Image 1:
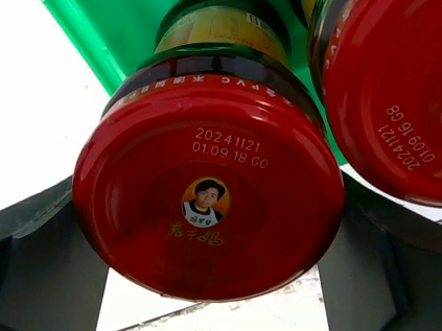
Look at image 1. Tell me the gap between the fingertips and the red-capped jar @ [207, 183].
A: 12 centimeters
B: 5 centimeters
B

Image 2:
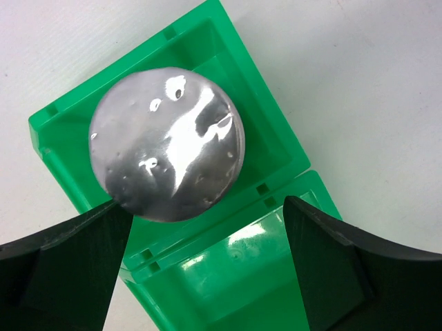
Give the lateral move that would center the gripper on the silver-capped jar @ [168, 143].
1 centimeter to the left

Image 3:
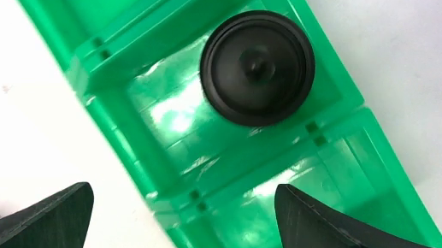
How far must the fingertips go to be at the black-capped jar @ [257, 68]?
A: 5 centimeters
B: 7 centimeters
B

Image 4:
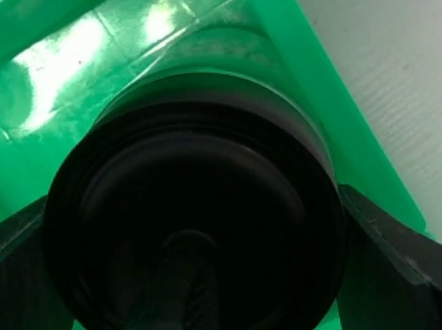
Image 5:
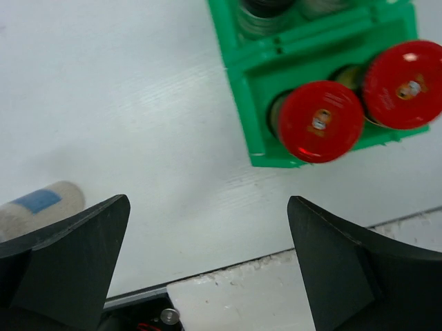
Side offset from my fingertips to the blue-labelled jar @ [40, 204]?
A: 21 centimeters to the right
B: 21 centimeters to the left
B

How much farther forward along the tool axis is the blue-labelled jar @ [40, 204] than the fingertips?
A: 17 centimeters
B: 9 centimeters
B

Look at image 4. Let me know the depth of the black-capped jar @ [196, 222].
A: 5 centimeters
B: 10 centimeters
B

